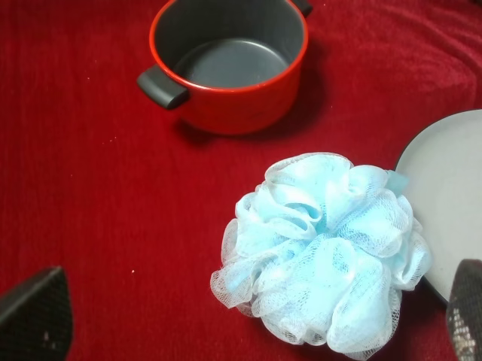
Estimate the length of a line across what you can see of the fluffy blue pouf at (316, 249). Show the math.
True size ≈ 13.2 cm
Endpoints: (230, 223), (418, 281)
Size in pixels = √((418 - 230)² + (281 - 223)²) = 197 px
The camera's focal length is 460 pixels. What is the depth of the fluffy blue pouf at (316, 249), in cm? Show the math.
Depth = focal length × true size / size in pixels = 460 × 13.2 / 197 = 30.8 cm
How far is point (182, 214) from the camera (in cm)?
40.6
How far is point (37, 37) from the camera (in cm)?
52.8
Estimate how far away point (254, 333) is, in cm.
35.2
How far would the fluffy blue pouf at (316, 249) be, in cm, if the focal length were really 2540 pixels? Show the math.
Depth = focal length × true size / size in pixels = 2540 × 13.2 / 197 = 170.2 cm
